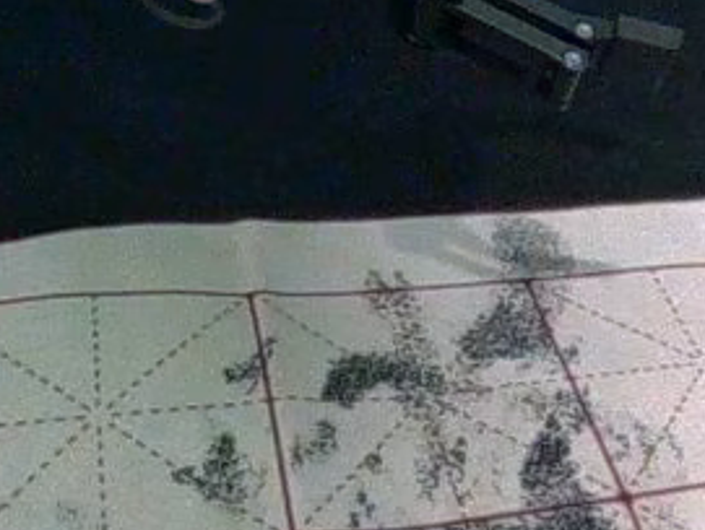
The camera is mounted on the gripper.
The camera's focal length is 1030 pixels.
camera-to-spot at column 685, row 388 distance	33 centimeters
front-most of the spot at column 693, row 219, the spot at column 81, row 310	the spot at column 81, row 310
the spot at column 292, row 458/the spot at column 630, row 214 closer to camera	the spot at column 292, row 458
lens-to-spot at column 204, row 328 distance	34 centimeters
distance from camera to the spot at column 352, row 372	33 centimeters
